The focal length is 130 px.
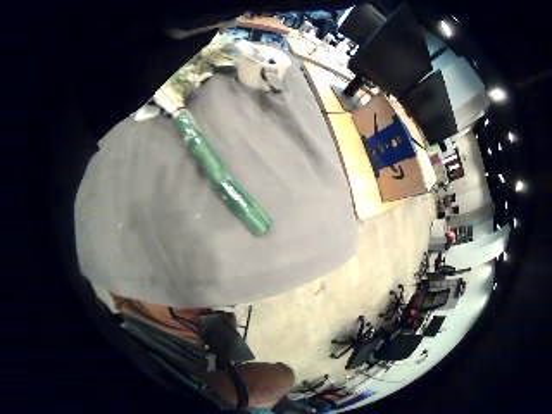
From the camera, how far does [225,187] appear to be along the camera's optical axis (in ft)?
0.532

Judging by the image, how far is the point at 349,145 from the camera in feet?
1.211

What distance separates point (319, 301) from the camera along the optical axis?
0.880 metres

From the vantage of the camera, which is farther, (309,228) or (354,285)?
(354,285)

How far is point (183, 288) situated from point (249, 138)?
24.2 centimetres

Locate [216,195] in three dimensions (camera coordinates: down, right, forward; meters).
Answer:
(0.010, -0.083, 0.168)

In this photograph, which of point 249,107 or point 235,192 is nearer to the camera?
point 235,192

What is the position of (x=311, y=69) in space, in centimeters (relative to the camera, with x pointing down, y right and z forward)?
(-53.0, 14.5, 45.3)

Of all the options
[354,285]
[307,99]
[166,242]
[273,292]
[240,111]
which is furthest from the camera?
[354,285]

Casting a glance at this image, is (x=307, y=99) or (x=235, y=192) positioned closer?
(x=235, y=192)

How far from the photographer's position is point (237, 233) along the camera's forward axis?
16.5 cm

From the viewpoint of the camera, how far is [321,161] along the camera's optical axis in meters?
0.240

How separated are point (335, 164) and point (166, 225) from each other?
294 millimetres

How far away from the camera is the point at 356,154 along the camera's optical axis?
1.216 feet

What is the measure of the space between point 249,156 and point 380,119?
0.448 m

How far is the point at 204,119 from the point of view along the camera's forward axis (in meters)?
0.188

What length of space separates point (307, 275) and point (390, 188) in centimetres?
37.3

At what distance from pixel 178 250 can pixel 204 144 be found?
5.72 inches

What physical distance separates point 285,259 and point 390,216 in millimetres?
1807

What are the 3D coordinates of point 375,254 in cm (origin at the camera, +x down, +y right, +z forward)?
(71.3, 104.2, 114.2)

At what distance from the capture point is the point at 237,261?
0.158 metres

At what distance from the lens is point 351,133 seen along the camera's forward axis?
39.0 centimetres

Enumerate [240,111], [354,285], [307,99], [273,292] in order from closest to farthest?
[273,292] < [240,111] < [307,99] < [354,285]
